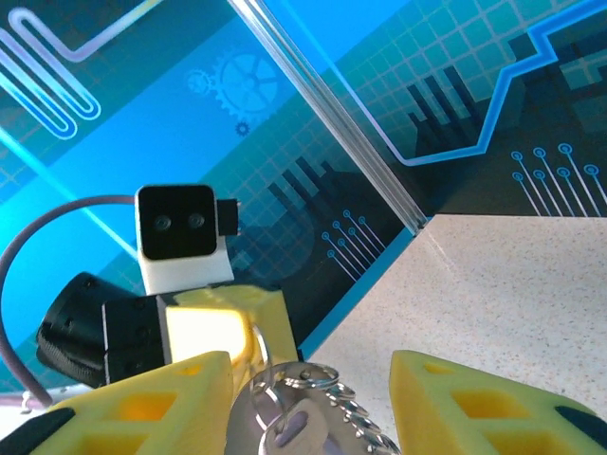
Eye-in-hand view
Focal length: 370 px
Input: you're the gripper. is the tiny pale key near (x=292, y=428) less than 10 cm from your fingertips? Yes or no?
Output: yes
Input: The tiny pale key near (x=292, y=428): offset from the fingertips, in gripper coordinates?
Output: left by 0.6 cm, down by 4.3 cm and forward by 1.4 cm
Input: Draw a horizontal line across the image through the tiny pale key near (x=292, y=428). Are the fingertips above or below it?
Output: above
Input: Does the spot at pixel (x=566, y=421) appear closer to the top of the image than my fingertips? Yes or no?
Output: no
